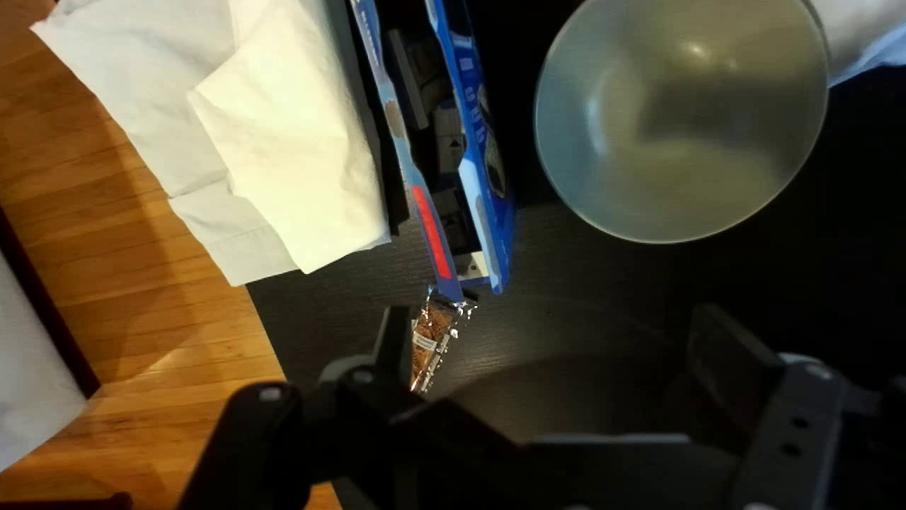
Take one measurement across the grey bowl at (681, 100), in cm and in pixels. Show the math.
True size ~ 16.6 cm
Edges: (534, 121), (822, 121)
Size in the image = 822 - 534 = 288 px
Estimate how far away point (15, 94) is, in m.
1.220
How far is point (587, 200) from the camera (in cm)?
34.8
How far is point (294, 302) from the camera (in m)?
0.489
